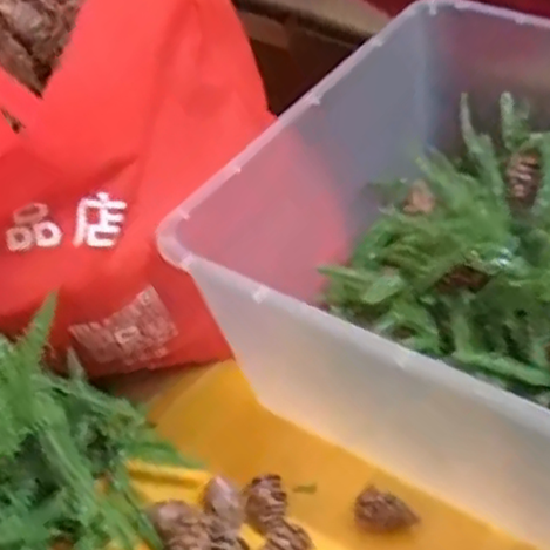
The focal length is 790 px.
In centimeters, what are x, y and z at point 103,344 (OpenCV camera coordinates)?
(-9.3, 3.8, 43.6)

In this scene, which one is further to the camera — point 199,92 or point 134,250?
point 199,92

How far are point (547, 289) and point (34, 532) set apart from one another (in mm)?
296

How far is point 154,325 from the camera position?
448mm

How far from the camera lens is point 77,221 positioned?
14.98 inches

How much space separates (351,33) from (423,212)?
0.251 meters

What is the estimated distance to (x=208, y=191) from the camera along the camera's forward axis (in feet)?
1.385

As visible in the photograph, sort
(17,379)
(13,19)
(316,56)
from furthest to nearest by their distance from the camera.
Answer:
(316,56) > (13,19) > (17,379)

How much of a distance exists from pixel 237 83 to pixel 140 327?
0.525 ft

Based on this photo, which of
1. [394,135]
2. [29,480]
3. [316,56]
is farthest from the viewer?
[316,56]

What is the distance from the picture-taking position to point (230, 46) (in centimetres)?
49.5

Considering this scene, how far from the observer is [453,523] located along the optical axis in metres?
0.438

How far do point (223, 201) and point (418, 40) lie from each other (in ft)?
0.692

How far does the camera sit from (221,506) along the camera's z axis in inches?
16.78

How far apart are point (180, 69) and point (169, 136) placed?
0.038m

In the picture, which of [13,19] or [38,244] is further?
[13,19]

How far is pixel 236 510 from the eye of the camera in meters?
0.425

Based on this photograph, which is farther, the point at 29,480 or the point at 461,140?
the point at 461,140

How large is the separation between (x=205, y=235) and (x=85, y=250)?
63 mm

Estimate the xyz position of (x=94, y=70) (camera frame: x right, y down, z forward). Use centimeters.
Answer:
(-7.9, -8.9, 36.6)

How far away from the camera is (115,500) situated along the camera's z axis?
1.437ft

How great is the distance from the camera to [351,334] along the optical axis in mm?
343

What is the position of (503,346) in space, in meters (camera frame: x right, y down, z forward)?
(0.138, 0.043, 0.469)
